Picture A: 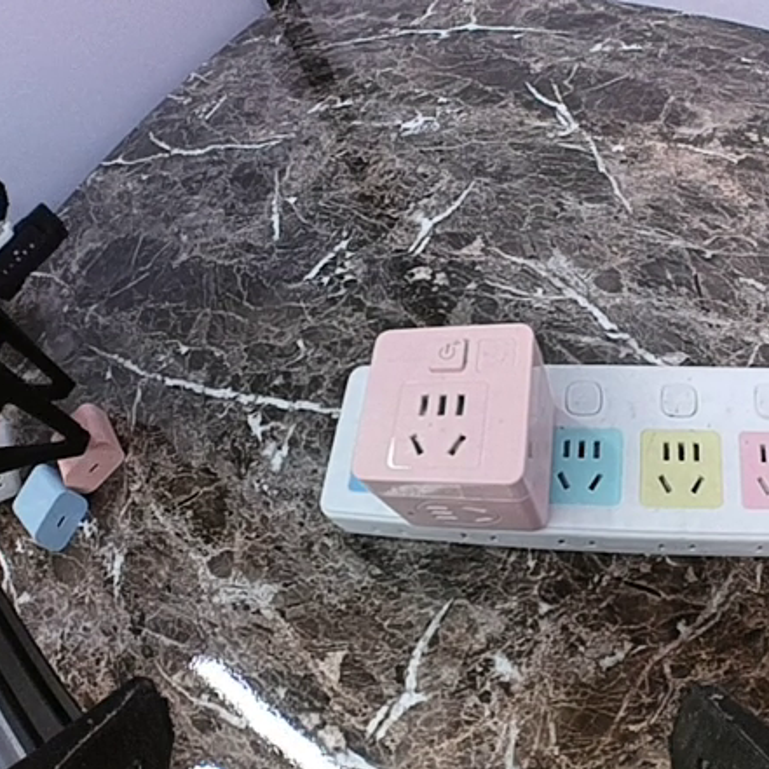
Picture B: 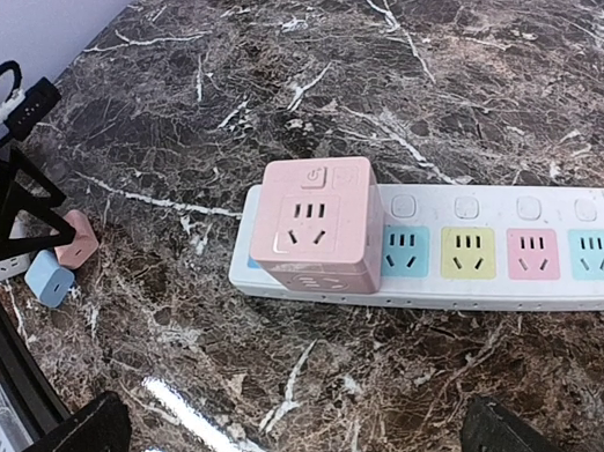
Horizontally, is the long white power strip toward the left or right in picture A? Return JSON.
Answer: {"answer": "right"}
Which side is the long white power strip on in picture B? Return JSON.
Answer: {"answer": "right"}
